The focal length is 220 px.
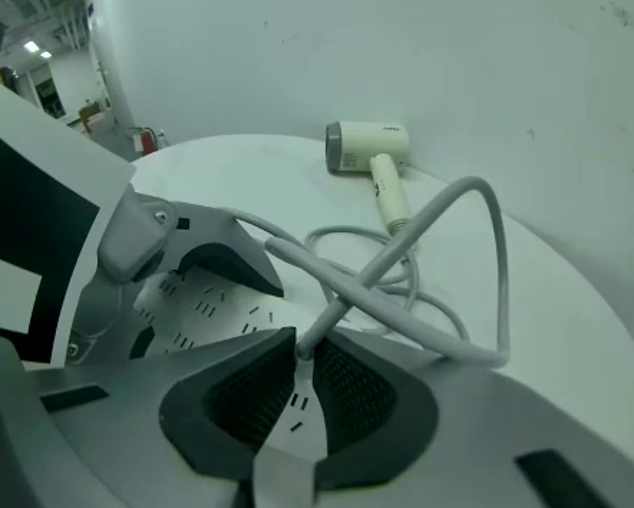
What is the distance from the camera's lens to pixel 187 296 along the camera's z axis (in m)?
0.15

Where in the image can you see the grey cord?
(452,263)

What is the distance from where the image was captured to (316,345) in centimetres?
10.5

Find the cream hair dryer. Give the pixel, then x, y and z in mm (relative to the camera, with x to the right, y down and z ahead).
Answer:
(366, 149), at (70, -142, 273)

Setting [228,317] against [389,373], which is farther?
[228,317]

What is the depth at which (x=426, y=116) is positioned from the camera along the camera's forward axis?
26.3 cm

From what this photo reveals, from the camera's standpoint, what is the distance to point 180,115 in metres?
0.79

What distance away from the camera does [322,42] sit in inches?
10.39

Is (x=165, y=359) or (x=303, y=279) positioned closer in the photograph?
(x=165, y=359)

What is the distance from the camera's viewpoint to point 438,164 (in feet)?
0.99

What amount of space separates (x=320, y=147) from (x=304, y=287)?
281 mm

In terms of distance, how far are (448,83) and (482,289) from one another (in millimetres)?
265

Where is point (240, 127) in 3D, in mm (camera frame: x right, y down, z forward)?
(-237, -384, 564)

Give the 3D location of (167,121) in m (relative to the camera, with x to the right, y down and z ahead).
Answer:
(-0.886, -0.746, 0.946)

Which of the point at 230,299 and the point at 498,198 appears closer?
the point at 230,299

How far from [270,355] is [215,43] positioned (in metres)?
0.73

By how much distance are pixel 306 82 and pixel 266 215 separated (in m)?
0.30

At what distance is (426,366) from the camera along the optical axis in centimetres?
7.7

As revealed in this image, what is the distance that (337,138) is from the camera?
266 millimetres
